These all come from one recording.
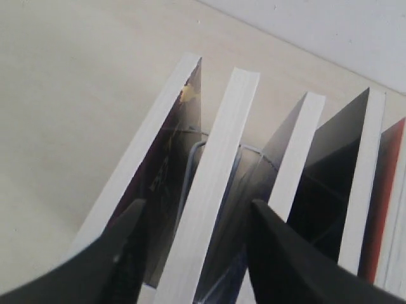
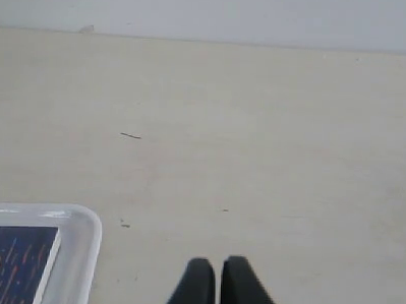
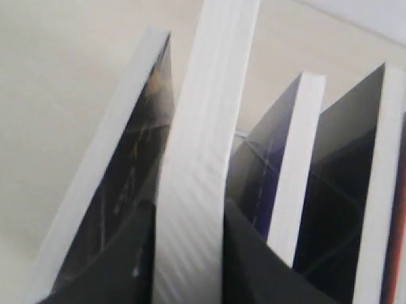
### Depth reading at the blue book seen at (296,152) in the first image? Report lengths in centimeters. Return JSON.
{"result_cm": 17.4}

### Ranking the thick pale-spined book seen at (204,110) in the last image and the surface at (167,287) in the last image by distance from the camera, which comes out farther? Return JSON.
{"result": "thick pale-spined book seen at (204,110) in the last image"}

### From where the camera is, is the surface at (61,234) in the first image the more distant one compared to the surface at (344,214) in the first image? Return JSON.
{"result": true}

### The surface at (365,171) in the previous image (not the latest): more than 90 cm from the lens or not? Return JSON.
{"result": false}

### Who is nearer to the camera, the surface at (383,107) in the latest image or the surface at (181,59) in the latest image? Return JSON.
{"result": "surface at (383,107) in the latest image"}

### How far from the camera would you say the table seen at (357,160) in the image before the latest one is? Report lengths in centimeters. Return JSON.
{"result_cm": 46.0}

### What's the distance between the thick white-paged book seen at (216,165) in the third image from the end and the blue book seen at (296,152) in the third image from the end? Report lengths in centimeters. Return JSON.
{"result_cm": 4.6}

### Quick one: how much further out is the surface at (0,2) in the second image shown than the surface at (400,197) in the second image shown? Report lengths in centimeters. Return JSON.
{"result_cm": 25.6}

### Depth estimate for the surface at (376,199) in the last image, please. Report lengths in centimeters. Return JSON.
{"result_cm": 16.3}

